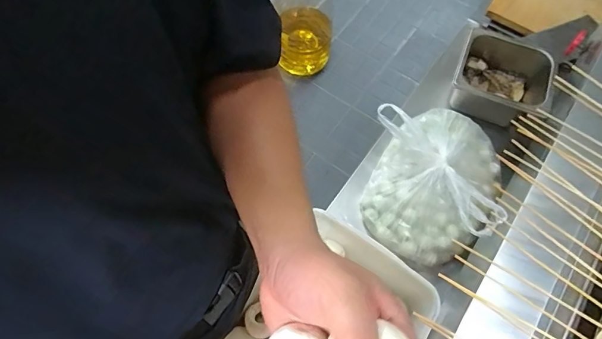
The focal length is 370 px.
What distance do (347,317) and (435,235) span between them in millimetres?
460

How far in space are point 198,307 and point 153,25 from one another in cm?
25.3

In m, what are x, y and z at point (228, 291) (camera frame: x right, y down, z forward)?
(-0.074, 0.125, 0.379)

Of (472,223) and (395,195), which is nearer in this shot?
(472,223)

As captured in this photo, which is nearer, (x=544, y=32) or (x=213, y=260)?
(x=213, y=260)

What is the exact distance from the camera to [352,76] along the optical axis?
1718 mm

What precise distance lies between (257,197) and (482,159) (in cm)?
50.9

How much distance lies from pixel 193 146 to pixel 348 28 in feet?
5.556

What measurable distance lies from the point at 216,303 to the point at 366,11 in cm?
187.2

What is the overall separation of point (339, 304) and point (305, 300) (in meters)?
0.024

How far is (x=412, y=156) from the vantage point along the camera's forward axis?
0.631m

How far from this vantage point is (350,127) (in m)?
1.635

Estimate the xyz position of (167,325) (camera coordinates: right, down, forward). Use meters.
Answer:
(-0.118, 0.138, 0.327)

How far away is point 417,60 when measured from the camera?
1.743 m

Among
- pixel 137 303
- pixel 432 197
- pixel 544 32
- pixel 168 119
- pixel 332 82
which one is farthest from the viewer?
pixel 332 82

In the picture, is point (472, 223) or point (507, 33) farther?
point (507, 33)

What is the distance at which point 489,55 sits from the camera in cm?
75.9

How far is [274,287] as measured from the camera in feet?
0.803

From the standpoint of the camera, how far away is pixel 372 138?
1598 mm

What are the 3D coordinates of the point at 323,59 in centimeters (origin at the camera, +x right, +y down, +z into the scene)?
(10.4, -50.3, 169.2)

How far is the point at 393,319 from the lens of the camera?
0.220 metres

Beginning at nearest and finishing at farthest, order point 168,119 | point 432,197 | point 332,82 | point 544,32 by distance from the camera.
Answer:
point 168,119, point 432,197, point 544,32, point 332,82

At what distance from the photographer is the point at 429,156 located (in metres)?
0.617
